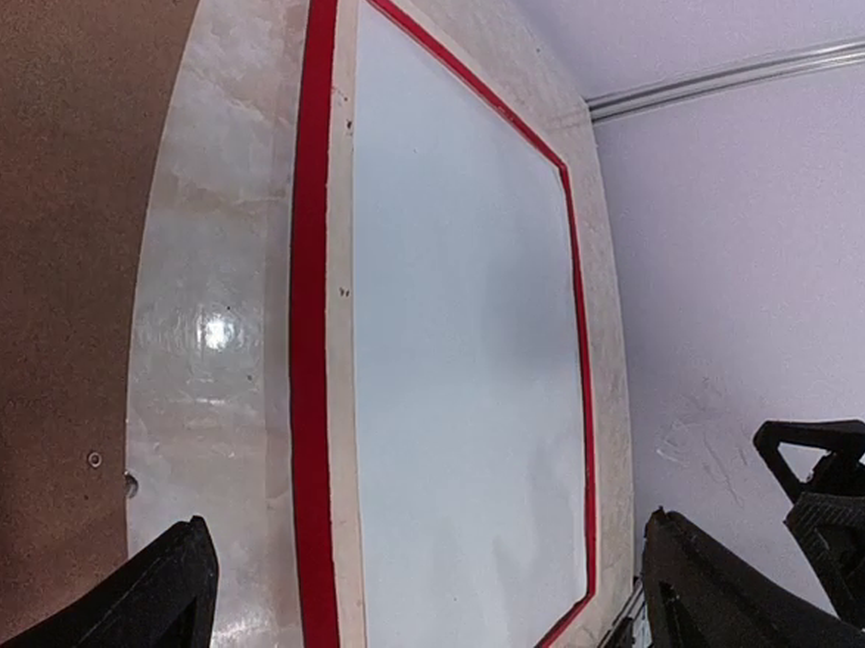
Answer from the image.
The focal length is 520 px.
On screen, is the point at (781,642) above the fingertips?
No
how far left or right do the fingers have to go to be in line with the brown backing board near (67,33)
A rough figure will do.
Left 12 cm
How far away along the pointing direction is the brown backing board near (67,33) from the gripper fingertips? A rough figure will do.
9 cm
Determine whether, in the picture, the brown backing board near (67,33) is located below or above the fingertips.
Above
